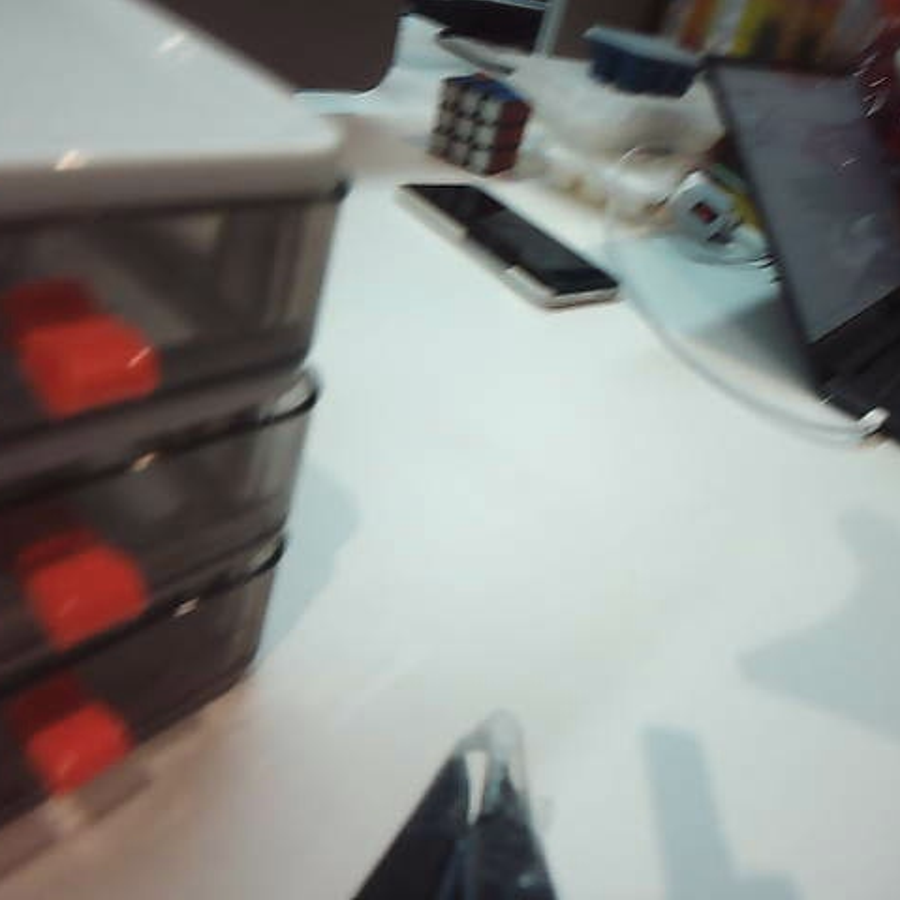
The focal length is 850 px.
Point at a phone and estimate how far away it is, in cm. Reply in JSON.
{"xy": [547, 271], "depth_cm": 56.1}
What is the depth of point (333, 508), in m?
0.33
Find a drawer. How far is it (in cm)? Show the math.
Position in the image: (79, 316)
Opposite edges: (127, 212), (149, 395)
Span in the image = √((149 - 127)² + (395 - 212)²) = 184 px
Real span ≈ 3.2 cm
Depth = focal length · real span / span in the image = 850 · 3.2 / 184 = 14.8 cm
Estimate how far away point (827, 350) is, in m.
0.56
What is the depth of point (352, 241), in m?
0.53
